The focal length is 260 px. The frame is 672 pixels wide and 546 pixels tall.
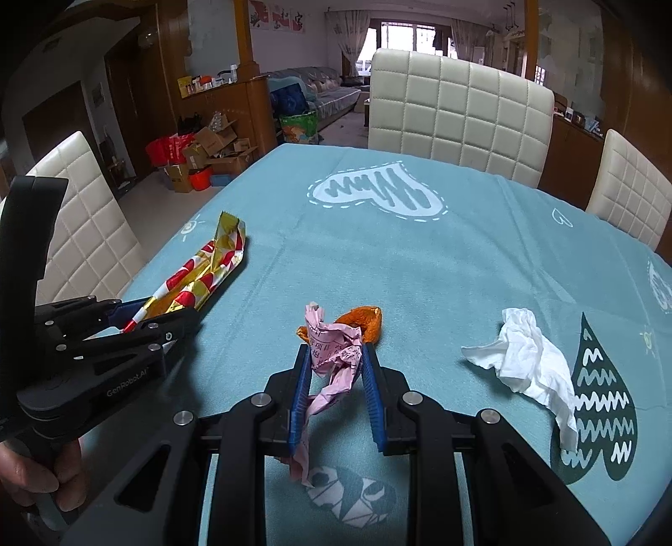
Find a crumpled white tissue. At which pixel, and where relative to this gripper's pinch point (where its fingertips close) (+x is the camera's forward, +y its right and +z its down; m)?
(529, 361), offset (-0.009, 0.117, 0.010)

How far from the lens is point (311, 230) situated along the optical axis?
247 mm

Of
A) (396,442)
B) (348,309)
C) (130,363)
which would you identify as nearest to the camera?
(396,442)

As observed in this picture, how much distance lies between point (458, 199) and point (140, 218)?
2508 millimetres

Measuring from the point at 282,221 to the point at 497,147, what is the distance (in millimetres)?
464

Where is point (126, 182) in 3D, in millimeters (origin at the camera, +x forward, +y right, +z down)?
(2424, -2841, -1400)

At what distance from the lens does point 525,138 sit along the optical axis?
352 mm

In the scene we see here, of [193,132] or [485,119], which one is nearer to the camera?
[485,119]

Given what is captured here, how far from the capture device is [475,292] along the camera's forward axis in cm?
19.1

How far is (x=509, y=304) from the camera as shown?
0.594ft

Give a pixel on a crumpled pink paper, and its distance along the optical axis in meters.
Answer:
(336, 349), 0.113 meters

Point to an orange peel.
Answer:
(366, 321)

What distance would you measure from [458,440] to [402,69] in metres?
0.563

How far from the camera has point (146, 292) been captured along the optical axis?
0.204 metres

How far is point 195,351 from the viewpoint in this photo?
0.543 feet

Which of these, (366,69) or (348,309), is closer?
(348,309)

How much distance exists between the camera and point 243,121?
172.4 centimetres

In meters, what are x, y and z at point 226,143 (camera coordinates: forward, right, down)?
(1.749, -0.899, -1.162)

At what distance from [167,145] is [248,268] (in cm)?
239.1

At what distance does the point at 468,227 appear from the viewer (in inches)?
9.71
